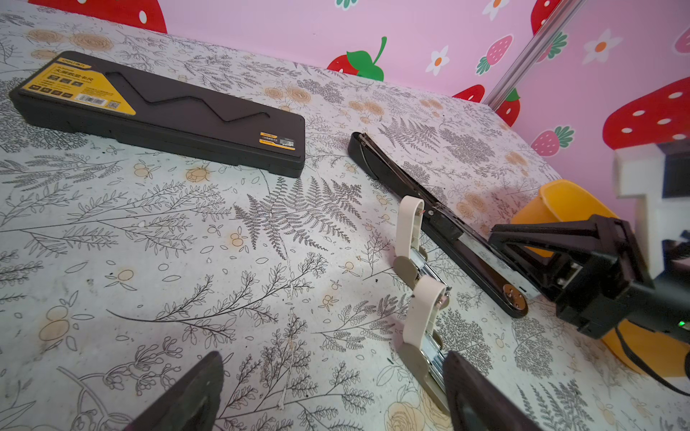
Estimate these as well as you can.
Which way should the camera pan to bring the black case at (190,120) to the centre of the view, left or right?
(a) right
(b) left
=> (b)
The black case at (190,120) sits toward which compass direction, west or east, if this photo was taken with the camera level and looking south?
(a) west
(b) east
=> (b)
